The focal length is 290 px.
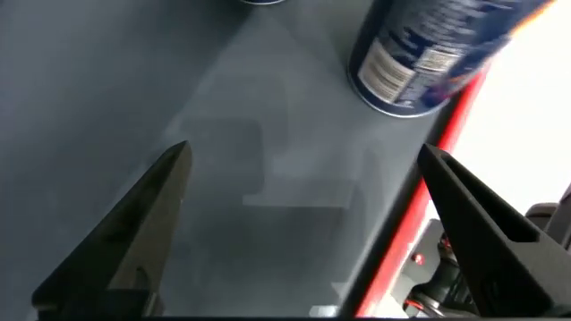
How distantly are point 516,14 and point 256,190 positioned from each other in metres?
0.131

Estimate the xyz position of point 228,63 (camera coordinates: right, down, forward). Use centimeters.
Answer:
(-3.6, -6.1, 18.7)

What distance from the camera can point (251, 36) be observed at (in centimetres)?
19.2

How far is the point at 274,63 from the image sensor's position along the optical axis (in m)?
0.186

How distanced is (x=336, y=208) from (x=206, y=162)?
0.079 metres

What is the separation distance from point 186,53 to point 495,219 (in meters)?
0.185

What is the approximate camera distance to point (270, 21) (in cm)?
19.5

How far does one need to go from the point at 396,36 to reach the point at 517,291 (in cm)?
9.9

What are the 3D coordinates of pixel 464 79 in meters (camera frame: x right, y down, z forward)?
(0.083, -0.038, 0.137)

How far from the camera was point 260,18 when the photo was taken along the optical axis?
196mm

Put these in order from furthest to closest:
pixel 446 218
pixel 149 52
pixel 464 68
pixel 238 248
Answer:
1. pixel 149 52
2. pixel 238 248
3. pixel 464 68
4. pixel 446 218

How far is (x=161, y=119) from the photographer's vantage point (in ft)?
0.584

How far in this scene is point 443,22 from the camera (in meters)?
0.105

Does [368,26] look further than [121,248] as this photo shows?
Yes

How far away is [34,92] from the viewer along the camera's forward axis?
18.5 cm

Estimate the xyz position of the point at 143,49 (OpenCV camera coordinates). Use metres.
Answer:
(-0.093, -0.072, 0.192)

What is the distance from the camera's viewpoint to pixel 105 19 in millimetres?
199

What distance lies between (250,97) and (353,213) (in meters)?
0.091

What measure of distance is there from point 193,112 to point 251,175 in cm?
5.4

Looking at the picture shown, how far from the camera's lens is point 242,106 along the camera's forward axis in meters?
0.179

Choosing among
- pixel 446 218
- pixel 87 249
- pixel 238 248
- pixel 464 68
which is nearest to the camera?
pixel 87 249

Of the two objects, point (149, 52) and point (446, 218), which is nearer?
point (446, 218)

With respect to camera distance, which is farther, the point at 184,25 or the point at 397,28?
the point at 184,25
